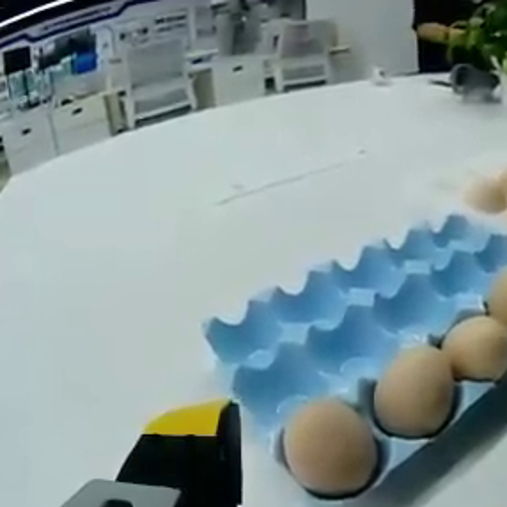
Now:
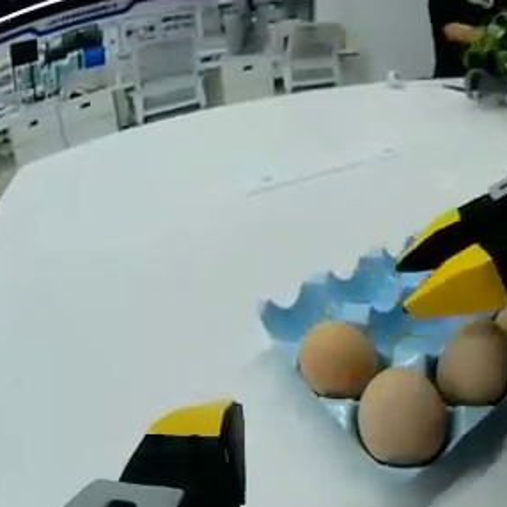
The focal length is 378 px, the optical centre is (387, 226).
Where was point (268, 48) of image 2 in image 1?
[259, 48]
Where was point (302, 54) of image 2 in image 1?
[292, 52]
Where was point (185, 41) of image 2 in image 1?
[175, 43]
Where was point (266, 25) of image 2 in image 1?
[258, 25]
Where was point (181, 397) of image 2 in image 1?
[136, 413]
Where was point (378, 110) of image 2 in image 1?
[360, 109]
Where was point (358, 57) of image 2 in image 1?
[350, 54]
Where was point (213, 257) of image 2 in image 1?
[177, 271]
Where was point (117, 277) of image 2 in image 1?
[88, 292]
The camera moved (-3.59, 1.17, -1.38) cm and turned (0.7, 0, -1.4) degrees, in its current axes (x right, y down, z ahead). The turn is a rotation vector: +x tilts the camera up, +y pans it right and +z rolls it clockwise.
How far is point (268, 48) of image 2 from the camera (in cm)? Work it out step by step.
Same point in image 1: (259, 48)
Lens distortion: too large to triangulate
Estimated depth ≈ 293.1 cm
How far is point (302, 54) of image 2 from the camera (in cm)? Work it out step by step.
Same point in image 1: (292, 52)
Lens distortion: too large to triangulate
Estimated depth ≈ 255.7 cm
